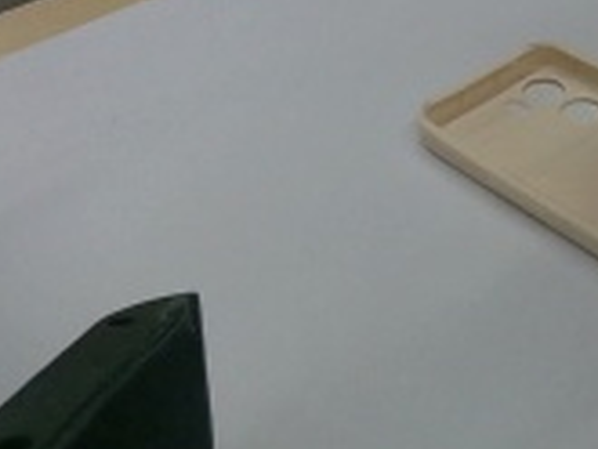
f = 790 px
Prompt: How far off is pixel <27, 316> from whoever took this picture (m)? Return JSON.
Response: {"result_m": 0.275}

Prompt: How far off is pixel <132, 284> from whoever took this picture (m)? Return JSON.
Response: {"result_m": 0.278}

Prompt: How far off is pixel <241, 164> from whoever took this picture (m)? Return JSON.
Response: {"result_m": 0.320}

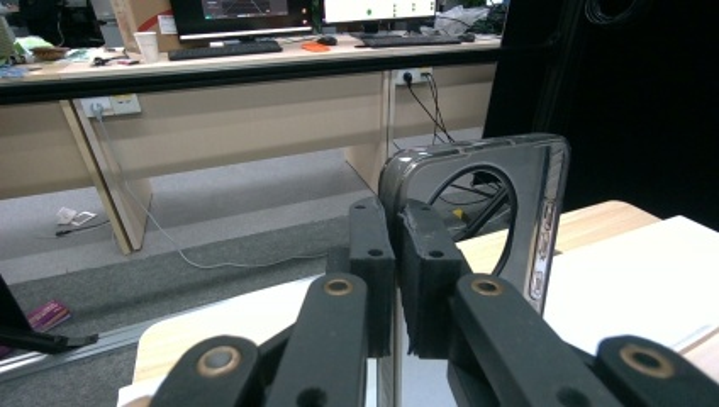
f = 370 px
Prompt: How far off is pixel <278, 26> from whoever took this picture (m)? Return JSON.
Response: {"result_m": 1.697}

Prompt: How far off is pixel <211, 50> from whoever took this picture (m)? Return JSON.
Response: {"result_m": 1.478}

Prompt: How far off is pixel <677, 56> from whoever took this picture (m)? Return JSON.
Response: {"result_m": 1.002}

